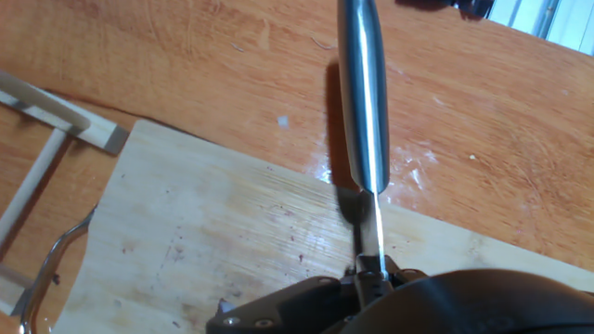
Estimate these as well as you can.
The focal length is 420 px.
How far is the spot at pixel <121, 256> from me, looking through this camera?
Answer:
about 27.0cm
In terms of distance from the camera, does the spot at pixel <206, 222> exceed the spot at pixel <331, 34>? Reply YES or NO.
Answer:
NO
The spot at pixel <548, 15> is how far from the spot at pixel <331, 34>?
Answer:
about 16.2cm
